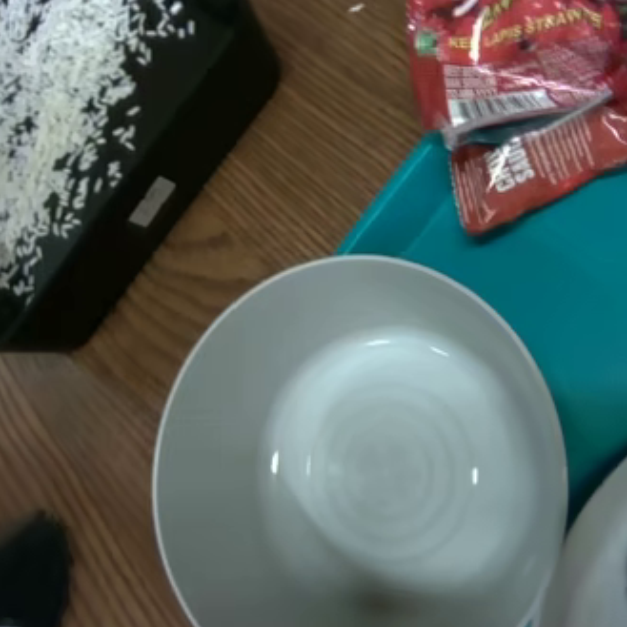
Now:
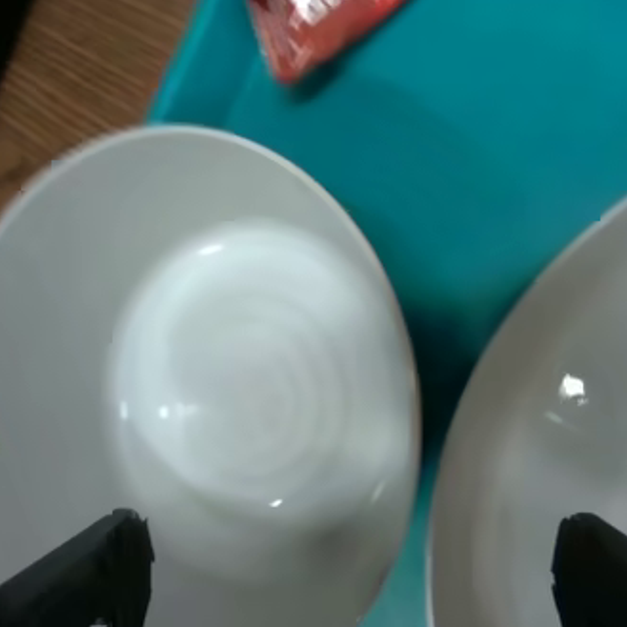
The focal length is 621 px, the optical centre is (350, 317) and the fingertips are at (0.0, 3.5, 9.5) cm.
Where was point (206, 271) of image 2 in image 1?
[370, 359]
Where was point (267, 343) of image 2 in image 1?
[412, 428]
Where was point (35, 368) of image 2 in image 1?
[225, 410]
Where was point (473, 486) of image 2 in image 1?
[569, 591]
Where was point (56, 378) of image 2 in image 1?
[235, 420]
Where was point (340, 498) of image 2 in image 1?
[442, 574]
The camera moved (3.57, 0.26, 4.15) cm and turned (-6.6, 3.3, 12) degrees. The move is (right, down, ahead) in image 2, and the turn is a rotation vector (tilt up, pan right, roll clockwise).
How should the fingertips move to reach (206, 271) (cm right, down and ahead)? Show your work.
Match in image 1: (370, 359)
Lens distortion: small
Without the rotation = (370, 359) rotated by (6.6, -3.3, -12) degrees = (335, 287)
Disparity in x = 335 - 206 = 129 px
Pixels from centre = 335 - 350 = -15 px
Depth = (focal length × move right - pixels from centre × move ahead) / disparity = (621 × 3.57 - (-15) × 4.15) / 129 = (2216.97 - (-62.25)) / 129 = 2279.22 / 129 = 17.7 cm
Right of the camera = (x - centre x) × depth / focal length = (206 - 350) × 17.7 / 621 = -4.1 cm
Down from the camera = (y - centre y) × depth / focal length = (271 - 317) × 17.7 / 621 = -1.3 cm
Offset = (right, down, depth) - fingertips = (-4.1, -1.3, 17.7) - (0.0, 3.5, 9.5) = (-4.1, -4.8, 8.2) cm
If I closed now, would that point be between the fingertips? no
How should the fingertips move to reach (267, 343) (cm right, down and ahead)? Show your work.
Match in image 1: (412, 428)
Lens distortion: small
Without the rotation = (412, 428) rotated by (6.6, -3.3, -12) degrees = (390, 344)
Disparity in x = 390 - 267 = 123 px
Pixels from centre = 390 - 350 = 40 px
Depth = (focal length × move right - pixels from centre × move ahead) / disparity = (621 × 3.57 - 40 × 4.15) / 123 = (2216.97 - 166) / 123 = 2050.97 / 123 = 16.7 cm
Right of the camera = (x - centre x) × depth / focal length = (267 - 350) × 16.7 / 621 = -2.2 cm
Down from the camera = (y - centre y) × depth / focal length = (343 - 317) × 16.7 / 621 = 0.7 cm
Offset = (right, down, depth) - fingertips = (-2.2, 0.7, 16.7) - (0.0, 3.5, 9.5) = (-2.2, -2.8, 7.2) cm
If I closed now, would that point be between the fingertips? no
